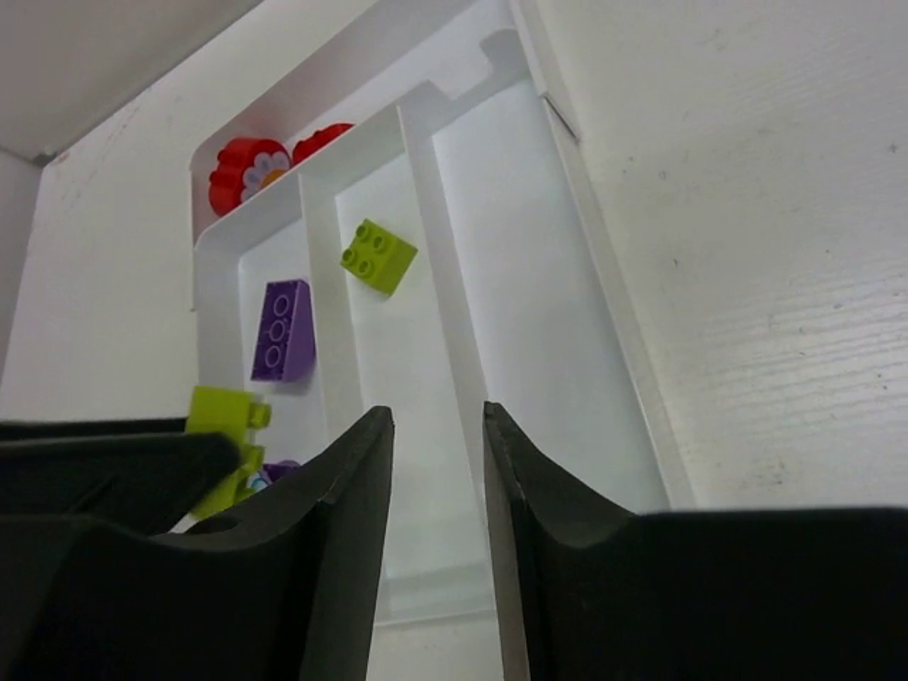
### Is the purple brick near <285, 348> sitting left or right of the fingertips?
Left

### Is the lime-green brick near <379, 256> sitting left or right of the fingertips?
Left

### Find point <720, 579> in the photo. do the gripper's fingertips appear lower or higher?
Higher

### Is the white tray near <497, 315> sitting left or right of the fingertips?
Right

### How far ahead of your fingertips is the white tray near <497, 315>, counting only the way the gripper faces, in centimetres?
11.4 cm

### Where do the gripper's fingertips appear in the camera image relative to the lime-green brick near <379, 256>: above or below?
Below

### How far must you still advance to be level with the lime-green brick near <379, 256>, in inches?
6.2 in

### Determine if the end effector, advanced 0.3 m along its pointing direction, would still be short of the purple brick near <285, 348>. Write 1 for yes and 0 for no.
0

